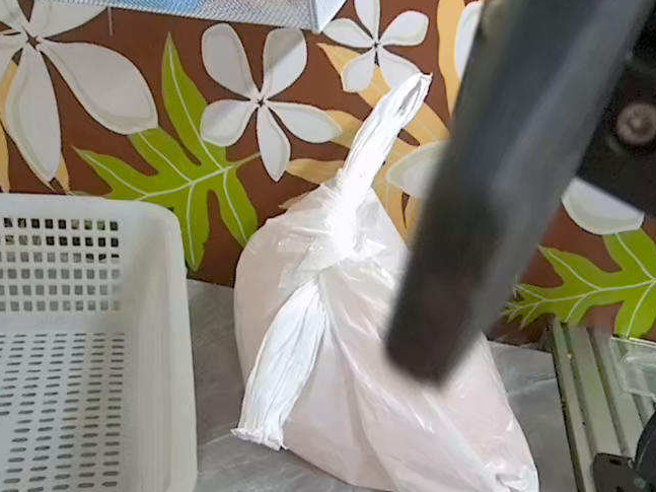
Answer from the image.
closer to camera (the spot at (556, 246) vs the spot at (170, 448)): spot at (170, 448)
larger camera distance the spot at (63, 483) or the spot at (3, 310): spot at (3, 310)
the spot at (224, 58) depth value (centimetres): 69.2
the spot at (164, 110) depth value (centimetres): 72.8
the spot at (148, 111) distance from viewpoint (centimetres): 73.1
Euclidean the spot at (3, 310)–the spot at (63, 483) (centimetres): 19.9
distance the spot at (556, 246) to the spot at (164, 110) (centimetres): 42.6
